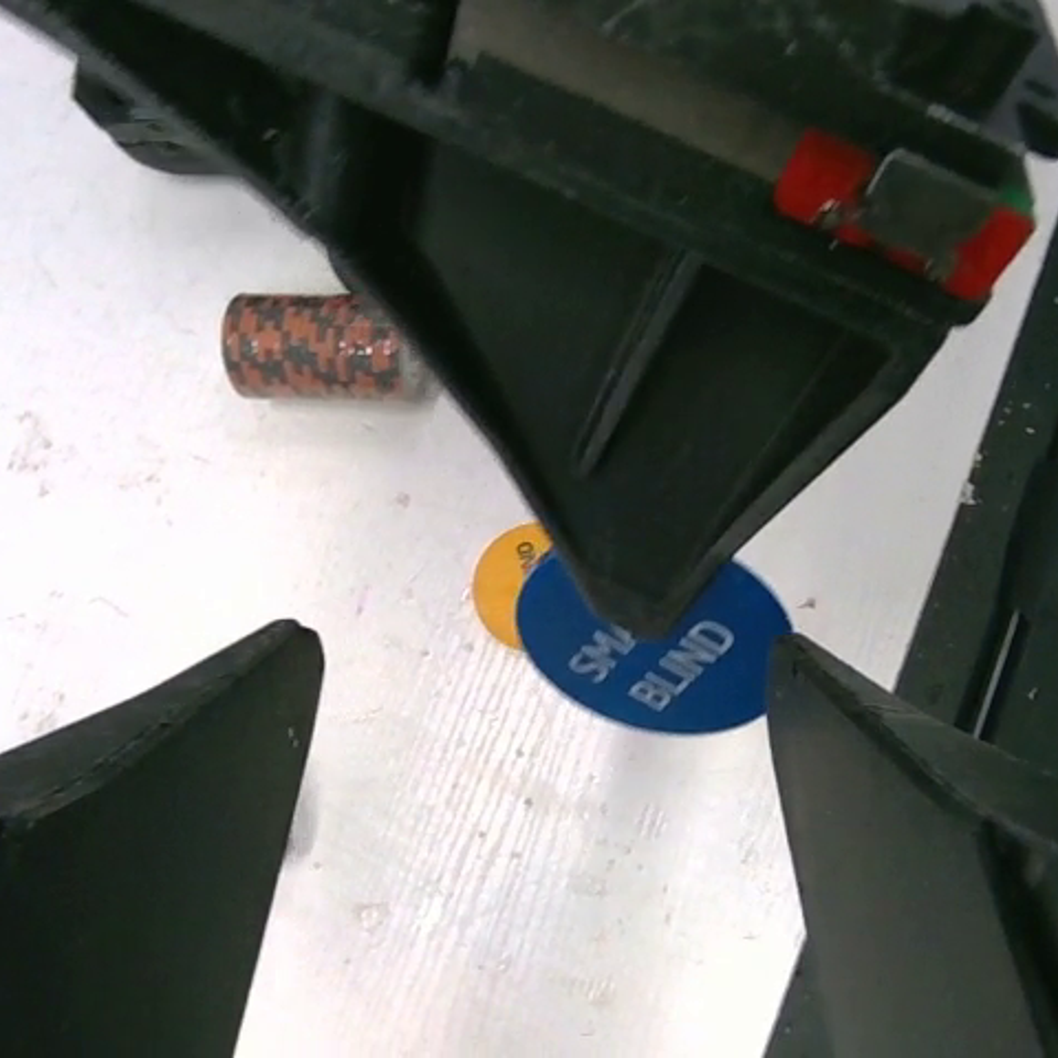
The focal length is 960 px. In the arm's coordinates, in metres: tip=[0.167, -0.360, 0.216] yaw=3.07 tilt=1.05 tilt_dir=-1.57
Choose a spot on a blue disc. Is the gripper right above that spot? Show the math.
Blue disc: pixel (675, 684)
Spot straight below the gripper: (624, 675)
Error right in the picture ~ 0.020 m
Error up in the picture ~ -0.005 m
Picture right, in the arm's axes = (cos(yaw), sin(yaw)) = (cos(3.07), sin(3.07)) = (-0.997, 0.072)
Picture up, in the arm's axes = (-sin(yaw), cos(yaw)) = (-0.072, -0.997)
Move = error right * picture right + error up * picture up = 0.020 * (-0.997, 0.072) + (-0.005) * (-0.072, -0.997) = (-0.020, 0.006) m
Goal = tip + move = (0.167, -0.360) + (-0.020, 0.006) = (0.147, -0.354) m
Length of the move = sqrt((-0.020)**2 + 0.006**2) = 0.021 m
Lined up (within 0.02 m)? 0.021 >= 0.02, so no
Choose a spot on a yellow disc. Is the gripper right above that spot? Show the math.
Yellow disc: pixel (494, 600)
Spot straight below the gripper: (624, 675)
Error right in the picture ~ -0.049 m
Error up in the picture ~ 0.028 m
Picture right, in the arm's axes = (cos(yaw), sin(yaw)) = (cos(3.07), sin(3.07)) = (-0.997, 0.072)
Picture up, in the arm's axes = (-sin(yaw), cos(yaw)) = (-0.072, -0.997)
Move = error right * picture right + error up * picture up = -0.049 * (-0.997, 0.072) + 0.028 * (-0.072, -0.997) = (0.047, -0.031) m
Goal = tip + move = (0.167, -0.360) + (0.047, -0.031) = (0.214, -0.391) m
Length of the move = sqrt(0.047**2 + (-0.031)**2) = 0.056 m
Lined up (within 0.02 m)? 0.056 >= 0.02, so no
